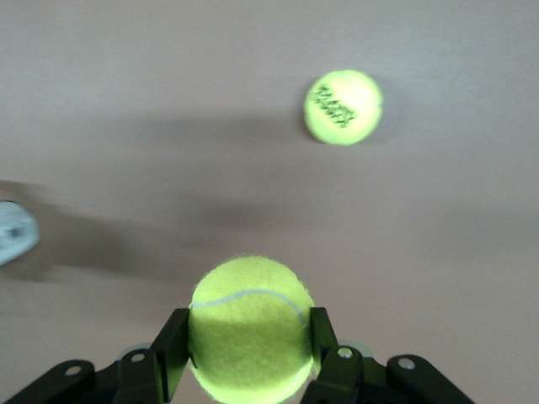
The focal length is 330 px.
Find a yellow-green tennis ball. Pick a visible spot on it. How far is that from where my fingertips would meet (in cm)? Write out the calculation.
Where the fingertips would meet: at (249, 321), depth ≈ 16.4 cm
Yellow-green tennis ball: at (343, 101), depth ≈ 27.8 cm
Ahead = object depth - fingertip depth = 27.8 - 16.4 = 11.4 cm
Right of the fingertips ≈ 7.2 cm
Down from the fingertips ≈ -14.7 cm
Straight-line distance = √(ahead² + right² + down²) = √(11.4² + 7.2² + (-14.7)²) = 19.9 cm
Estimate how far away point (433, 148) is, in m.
0.334
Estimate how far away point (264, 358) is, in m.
0.140
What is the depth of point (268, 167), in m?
0.363
